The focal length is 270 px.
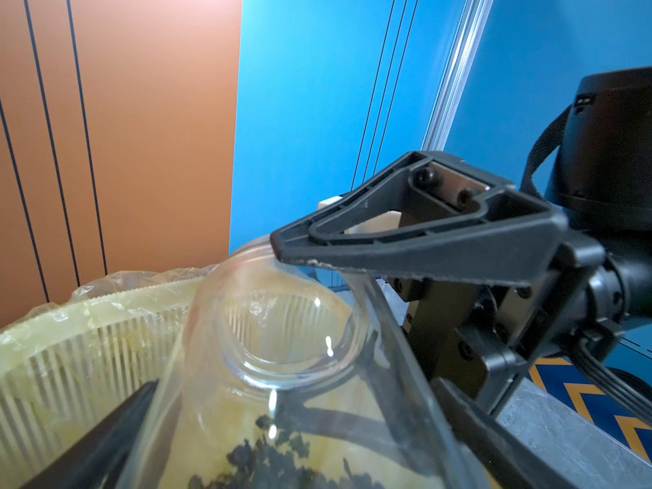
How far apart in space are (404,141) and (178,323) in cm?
70.0

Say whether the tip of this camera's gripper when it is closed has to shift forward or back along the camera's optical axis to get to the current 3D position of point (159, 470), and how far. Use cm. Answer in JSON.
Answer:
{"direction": "back", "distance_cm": 2.9}

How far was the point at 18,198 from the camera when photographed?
0.297 m

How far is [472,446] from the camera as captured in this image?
7.9cm

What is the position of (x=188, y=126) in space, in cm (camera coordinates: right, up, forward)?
(-20.9, 16.7, 39.0)

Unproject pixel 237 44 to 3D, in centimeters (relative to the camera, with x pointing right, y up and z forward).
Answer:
(-13.3, 28.0, 39.2)

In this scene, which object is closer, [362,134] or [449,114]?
[362,134]

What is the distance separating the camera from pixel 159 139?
37.2 cm

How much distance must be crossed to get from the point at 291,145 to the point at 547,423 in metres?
0.691

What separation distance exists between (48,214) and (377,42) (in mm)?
628

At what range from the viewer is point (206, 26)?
0.357 m

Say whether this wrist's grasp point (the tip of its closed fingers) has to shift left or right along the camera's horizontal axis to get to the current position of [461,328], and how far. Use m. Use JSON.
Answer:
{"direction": "right", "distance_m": 0.063}

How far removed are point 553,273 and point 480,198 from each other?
34 mm

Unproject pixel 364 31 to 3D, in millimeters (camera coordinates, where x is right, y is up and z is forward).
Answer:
(72, 385, 531)

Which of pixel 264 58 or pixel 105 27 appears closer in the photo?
pixel 105 27

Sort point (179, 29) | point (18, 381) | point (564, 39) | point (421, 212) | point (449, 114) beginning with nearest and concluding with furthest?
point (421, 212)
point (18, 381)
point (179, 29)
point (564, 39)
point (449, 114)

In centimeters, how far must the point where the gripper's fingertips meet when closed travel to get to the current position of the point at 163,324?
15.0

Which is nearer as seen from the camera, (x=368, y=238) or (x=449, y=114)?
(x=368, y=238)

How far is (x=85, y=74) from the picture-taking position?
11.59 inches

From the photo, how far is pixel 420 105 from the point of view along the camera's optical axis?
0.726 metres

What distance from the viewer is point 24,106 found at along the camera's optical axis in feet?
0.889

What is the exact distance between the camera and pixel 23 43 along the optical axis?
0.833ft

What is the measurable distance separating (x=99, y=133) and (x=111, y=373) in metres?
0.301

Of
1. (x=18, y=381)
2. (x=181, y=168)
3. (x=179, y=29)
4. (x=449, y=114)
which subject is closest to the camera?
(x=18, y=381)

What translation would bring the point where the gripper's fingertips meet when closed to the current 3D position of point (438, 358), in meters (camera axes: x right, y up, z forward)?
(0.058, 0.002, 0.031)

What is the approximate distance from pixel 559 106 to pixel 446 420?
0.762 meters

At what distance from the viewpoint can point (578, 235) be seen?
0.097m
